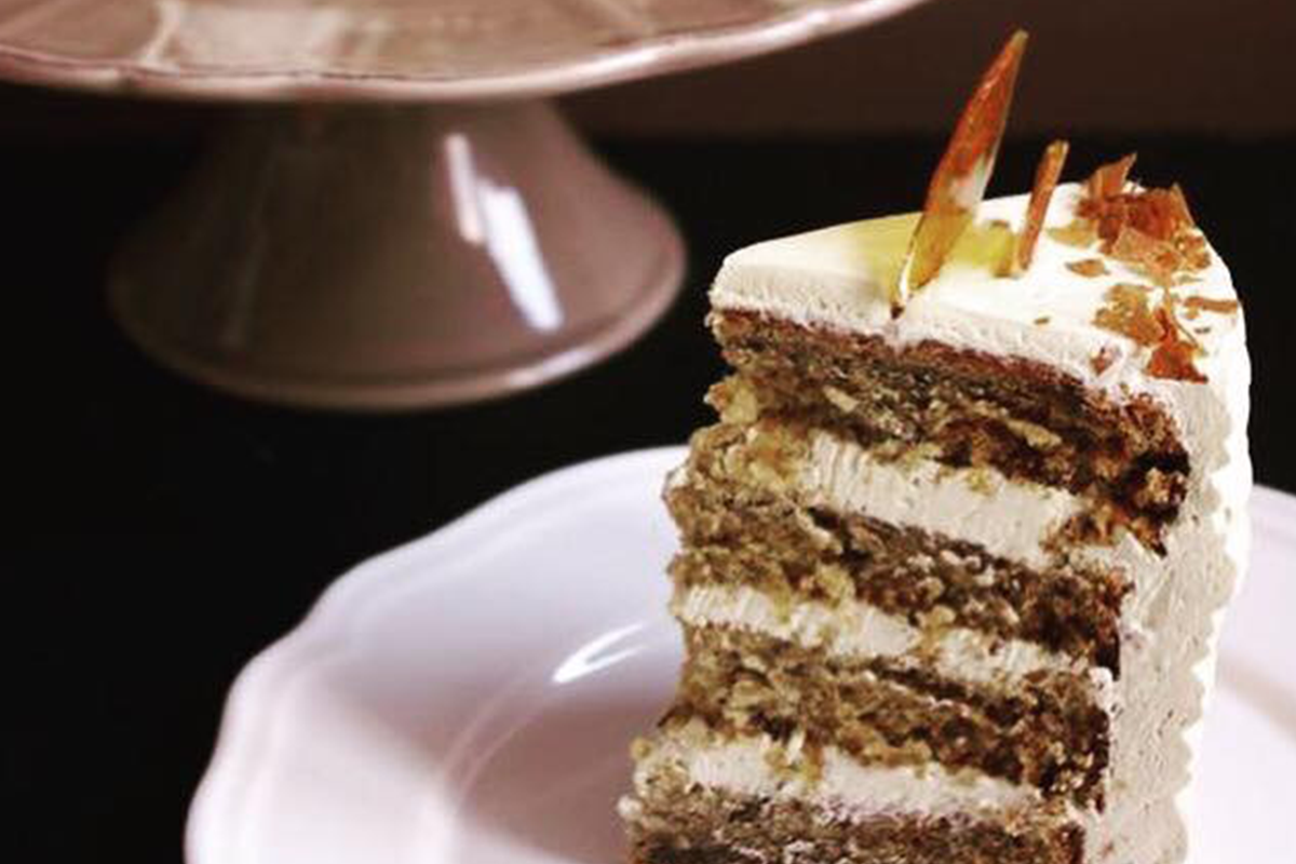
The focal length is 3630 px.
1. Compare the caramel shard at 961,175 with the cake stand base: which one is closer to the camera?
caramel shard
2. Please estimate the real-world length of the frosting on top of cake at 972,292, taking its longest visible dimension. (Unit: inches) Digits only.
3.6
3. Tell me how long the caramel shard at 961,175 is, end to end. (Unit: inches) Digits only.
2.1
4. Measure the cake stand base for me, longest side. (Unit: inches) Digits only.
5.3
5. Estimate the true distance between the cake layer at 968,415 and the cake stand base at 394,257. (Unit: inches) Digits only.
9.9
